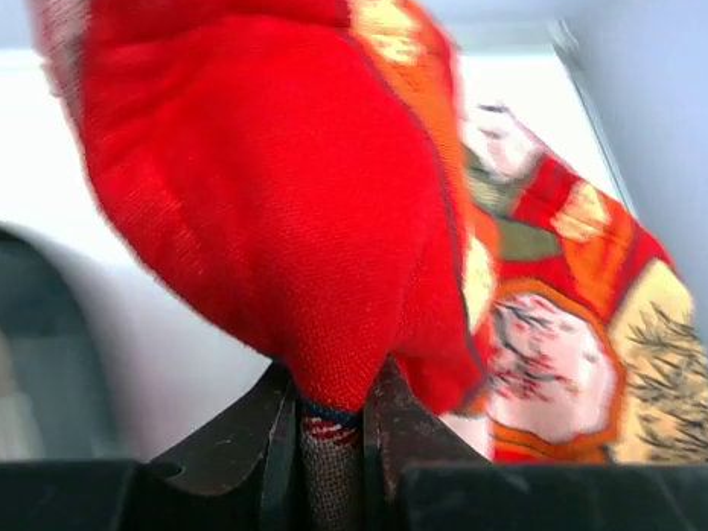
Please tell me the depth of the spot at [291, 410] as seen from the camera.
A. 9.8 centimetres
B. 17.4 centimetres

A. 9.8 centimetres

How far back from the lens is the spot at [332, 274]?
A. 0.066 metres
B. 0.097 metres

B. 0.097 metres

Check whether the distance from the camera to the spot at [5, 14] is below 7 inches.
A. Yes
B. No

B. No

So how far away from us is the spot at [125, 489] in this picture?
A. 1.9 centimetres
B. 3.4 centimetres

B. 3.4 centimetres

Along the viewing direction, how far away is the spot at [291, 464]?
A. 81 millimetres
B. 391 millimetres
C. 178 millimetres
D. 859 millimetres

A. 81 millimetres

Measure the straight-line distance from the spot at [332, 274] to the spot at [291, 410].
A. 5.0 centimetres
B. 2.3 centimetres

B. 2.3 centimetres

